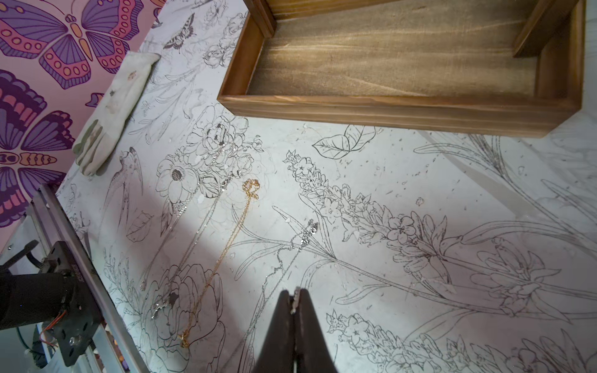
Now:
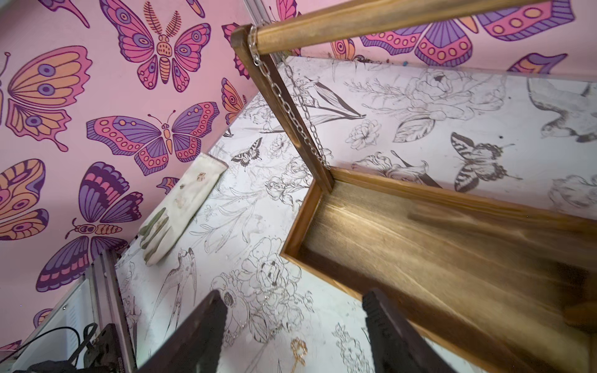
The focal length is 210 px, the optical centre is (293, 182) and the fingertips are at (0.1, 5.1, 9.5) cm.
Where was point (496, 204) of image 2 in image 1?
out of view
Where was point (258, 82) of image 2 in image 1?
out of view
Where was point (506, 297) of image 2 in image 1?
[455, 58]
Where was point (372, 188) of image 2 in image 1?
[318, 13]
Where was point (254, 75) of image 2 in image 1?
out of view
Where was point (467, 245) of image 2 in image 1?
[418, 26]
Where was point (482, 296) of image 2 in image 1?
[432, 67]
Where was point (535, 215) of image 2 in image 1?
out of view
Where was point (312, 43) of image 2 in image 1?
out of view
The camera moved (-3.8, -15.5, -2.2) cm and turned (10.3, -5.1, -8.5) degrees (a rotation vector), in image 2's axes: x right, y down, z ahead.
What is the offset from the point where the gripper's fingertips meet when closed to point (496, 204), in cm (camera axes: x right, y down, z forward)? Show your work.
Same point in image 1: out of view, so can't triangulate
Estimated depth ≈ 22.2 cm
Right of the camera = (x − centre x) × depth / focal length = (496 − 293) × 22.2 / 210 = 21.5 cm
Down from the camera = (y − centre y) × depth / focal length = (204 − 182) × 22.2 / 210 = 2.3 cm
Offset = (right, down, depth) − fingertips = (21.5, 2.3, 22.2) − (0.1, 5.1, 9.5) = (21.4, -2.8, 12.7) cm
Would closing now pinch that exact spot? no
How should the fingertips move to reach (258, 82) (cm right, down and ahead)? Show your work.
Same point in image 1: out of view, so can't triangulate
Estimated depth ≈ 19.3 cm
Right of the camera ≈ -3.1 cm
Down from the camera ≈ -8.6 cm
Offset = (right, down, depth) − fingertips = (-3.1, -8.6, 19.3) − (0.1, 5.1, 9.5) = (-3.2, -13.7, 9.8) cm
Would closing now pinch that exact spot? no
